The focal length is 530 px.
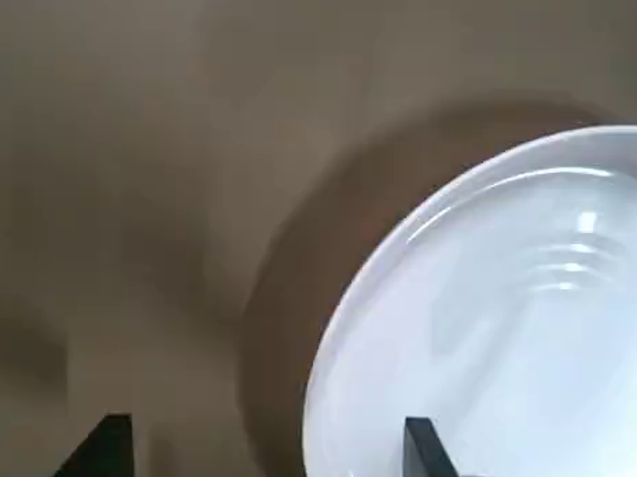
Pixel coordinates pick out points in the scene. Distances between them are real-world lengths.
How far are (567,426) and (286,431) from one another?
10.8cm

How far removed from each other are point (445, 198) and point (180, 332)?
3.57 inches

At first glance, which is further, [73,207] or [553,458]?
[553,458]

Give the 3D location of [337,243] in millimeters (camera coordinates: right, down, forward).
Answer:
(6, 2, 167)

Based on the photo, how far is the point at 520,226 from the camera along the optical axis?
175mm

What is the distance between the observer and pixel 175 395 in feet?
0.551

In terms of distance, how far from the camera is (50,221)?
14.7cm

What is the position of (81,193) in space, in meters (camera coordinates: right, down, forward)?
(-0.067, -0.013, 0.147)

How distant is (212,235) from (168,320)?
0.030m

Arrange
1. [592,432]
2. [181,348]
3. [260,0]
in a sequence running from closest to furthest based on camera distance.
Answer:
1. [260,0]
2. [181,348]
3. [592,432]

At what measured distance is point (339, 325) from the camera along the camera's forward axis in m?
0.166

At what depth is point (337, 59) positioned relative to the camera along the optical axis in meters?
0.153

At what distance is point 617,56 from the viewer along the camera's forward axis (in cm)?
17.1

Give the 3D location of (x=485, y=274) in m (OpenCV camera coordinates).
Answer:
(0.055, 0.012, 0.177)

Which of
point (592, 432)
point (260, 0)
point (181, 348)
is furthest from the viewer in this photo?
point (592, 432)

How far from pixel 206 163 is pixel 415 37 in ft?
0.230

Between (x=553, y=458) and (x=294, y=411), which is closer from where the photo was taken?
(x=294, y=411)

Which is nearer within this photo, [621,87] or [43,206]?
[43,206]

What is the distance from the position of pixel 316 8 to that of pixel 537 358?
0.454ft

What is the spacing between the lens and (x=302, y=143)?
157mm

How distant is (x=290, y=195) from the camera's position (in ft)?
0.526

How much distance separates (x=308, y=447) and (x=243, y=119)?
0.107 m

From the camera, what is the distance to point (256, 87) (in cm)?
15.0
